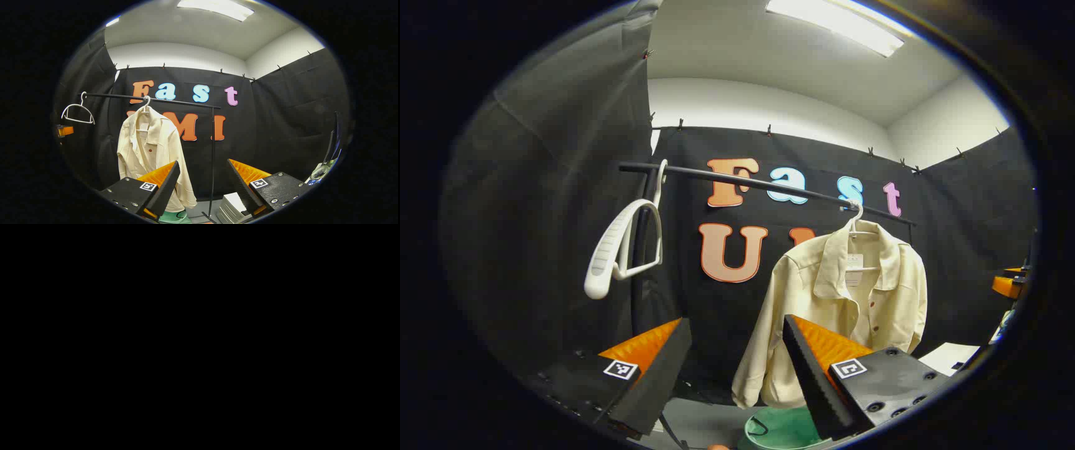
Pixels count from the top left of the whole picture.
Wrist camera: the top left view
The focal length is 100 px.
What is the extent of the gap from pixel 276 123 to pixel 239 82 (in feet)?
2.902

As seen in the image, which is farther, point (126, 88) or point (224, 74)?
point (224, 74)

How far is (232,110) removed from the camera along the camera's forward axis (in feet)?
4.064

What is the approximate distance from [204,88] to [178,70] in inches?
19.65

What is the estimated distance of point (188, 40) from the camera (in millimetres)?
1890

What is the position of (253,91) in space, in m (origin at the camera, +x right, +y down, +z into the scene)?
(0.890, -0.432, 1.427)

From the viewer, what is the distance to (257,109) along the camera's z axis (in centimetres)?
128.6

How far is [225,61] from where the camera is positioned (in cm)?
226.3

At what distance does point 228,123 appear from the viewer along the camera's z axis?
1.184m

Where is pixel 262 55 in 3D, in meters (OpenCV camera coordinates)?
(1.657, -1.756, 1.764)

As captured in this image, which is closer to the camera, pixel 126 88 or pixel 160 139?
pixel 160 139

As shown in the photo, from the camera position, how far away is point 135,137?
1.384ft

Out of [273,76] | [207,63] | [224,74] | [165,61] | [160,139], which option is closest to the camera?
[160,139]

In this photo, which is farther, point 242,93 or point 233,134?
point 242,93

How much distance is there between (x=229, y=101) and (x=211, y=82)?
38.2 centimetres

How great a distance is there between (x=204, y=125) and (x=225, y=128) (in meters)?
0.267

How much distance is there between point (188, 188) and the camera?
1.121 ft

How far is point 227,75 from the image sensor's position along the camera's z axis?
54.50 inches

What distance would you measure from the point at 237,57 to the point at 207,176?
3463mm

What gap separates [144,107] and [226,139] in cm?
98.6

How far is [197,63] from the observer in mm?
1980

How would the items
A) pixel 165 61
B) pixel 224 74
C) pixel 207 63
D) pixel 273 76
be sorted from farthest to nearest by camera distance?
pixel 207 63
pixel 165 61
pixel 224 74
pixel 273 76

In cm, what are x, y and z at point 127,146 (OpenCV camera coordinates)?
(-41.4, 20.7, 42.9)
